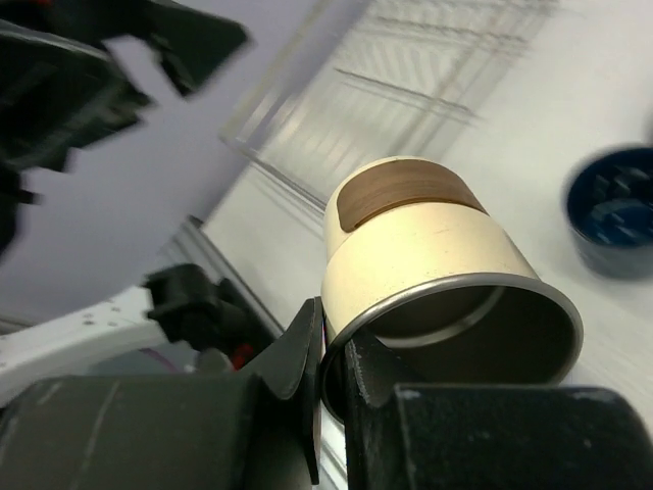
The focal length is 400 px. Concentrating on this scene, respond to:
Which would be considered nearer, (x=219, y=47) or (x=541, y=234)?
(x=219, y=47)

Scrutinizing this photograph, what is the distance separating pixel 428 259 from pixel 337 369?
39 mm

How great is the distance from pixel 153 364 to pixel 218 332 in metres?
0.237

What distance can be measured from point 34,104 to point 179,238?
58.9 cm

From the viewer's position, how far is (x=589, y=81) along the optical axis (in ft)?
1.442

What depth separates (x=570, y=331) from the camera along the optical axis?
121 mm

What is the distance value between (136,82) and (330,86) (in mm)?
306

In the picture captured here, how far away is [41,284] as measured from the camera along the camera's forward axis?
0.654 meters

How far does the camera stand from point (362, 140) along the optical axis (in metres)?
0.595

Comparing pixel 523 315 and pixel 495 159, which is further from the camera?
pixel 495 159

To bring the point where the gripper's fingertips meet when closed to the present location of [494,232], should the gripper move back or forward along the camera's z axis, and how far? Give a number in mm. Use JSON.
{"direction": "back", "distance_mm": 29}

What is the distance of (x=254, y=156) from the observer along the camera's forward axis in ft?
2.449

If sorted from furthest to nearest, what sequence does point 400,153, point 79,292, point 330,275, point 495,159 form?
point 79,292, point 400,153, point 495,159, point 330,275

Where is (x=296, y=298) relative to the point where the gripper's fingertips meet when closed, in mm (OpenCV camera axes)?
(-50, 46, 397)

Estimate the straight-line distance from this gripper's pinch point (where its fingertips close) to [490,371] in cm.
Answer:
6.7

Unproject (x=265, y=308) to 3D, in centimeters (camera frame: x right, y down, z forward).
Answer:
(-9.7, 8.1, 56.9)

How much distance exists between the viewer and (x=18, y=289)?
0.637m

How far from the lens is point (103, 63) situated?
6.38 inches

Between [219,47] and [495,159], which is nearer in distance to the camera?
[219,47]

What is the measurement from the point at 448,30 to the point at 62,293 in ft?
2.488

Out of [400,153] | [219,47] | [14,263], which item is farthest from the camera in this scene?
[14,263]

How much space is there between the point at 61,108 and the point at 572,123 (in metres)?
0.464

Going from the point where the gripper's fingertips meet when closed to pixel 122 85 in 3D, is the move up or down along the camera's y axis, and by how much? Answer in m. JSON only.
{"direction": "up", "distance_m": 0.087}

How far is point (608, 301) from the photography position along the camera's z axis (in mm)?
349

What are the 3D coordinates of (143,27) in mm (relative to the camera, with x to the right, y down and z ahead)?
(-123, -144, 255)

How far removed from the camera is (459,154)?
49.5cm

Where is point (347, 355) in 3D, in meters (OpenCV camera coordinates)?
(0.003, 0.024, 0.094)
